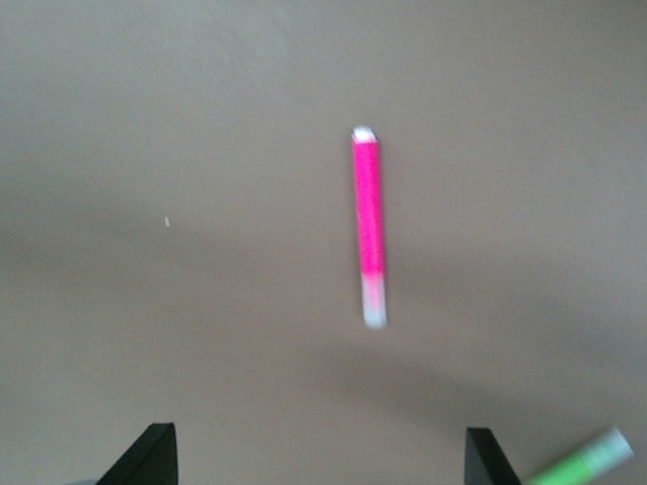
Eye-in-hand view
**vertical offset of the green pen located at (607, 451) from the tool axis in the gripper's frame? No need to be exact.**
down: 0.10 m

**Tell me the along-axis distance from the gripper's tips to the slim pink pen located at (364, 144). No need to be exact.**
0.17 m

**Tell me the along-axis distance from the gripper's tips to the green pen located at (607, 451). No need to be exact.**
0.18 m

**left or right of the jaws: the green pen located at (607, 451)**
right

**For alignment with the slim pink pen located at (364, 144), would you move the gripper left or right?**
right

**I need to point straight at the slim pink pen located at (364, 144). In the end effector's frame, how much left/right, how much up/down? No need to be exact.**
right: 0.02 m and up: 0.12 m

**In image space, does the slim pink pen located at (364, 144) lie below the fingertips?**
no

